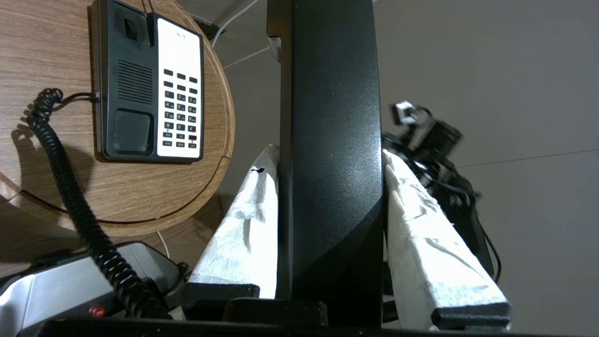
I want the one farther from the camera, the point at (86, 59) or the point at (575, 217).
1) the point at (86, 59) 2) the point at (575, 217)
2
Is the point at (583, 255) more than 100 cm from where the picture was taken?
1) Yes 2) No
2
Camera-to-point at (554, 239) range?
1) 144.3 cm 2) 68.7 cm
2
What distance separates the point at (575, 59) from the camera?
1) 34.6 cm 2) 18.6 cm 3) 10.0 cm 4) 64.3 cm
4
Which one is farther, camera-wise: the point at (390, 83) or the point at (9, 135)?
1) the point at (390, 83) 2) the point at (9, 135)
1
